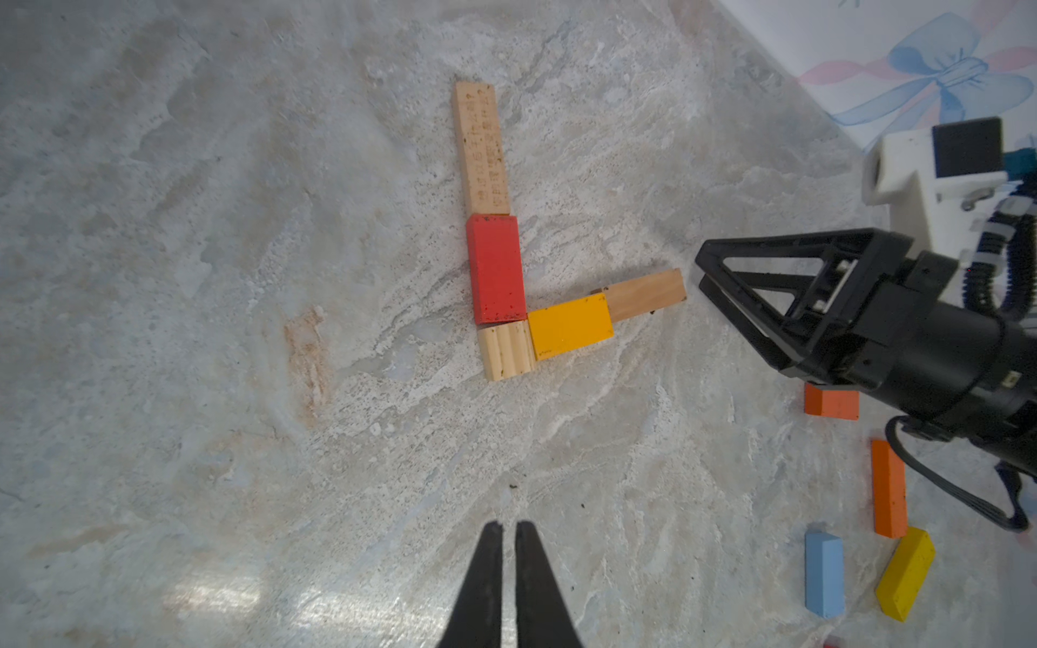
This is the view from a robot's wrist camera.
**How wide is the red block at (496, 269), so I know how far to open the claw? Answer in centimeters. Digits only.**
3.1

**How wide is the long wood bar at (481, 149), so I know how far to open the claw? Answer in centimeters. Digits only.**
2.7

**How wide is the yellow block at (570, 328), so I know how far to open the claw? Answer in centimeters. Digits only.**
2.8

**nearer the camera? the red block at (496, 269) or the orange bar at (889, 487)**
red block

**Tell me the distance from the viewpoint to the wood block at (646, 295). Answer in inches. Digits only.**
10.3

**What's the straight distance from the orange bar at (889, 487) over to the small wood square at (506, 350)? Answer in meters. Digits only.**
0.443

